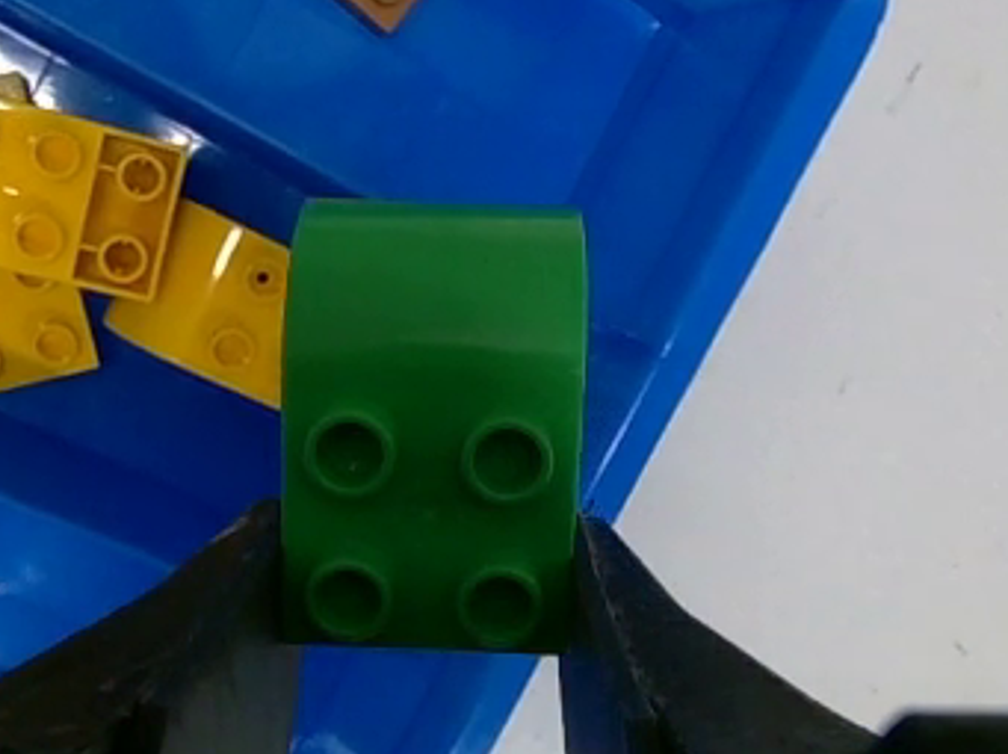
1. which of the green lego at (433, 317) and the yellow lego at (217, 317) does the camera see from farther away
The yellow lego.
